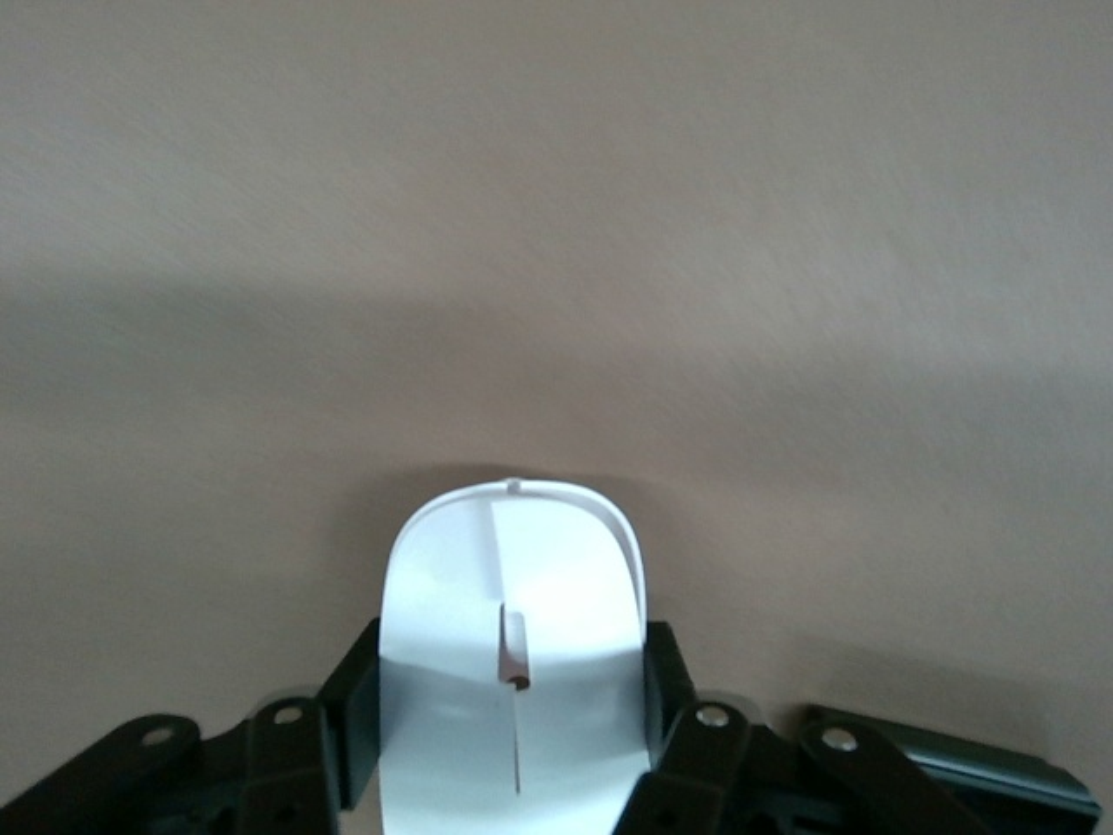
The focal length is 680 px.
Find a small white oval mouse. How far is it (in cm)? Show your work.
Pixel: (512, 630)
Opposite edges: (381, 657), (640, 657)
Apparent size = 640 - 381 = 259 px
Physical size ≈ 5.1 cm
Distance = focal length * physical size / apparent size = 680 * 5.1 / 259 = 13.4 cm
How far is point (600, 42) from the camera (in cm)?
14.7
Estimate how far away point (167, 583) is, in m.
0.165
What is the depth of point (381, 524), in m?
0.163
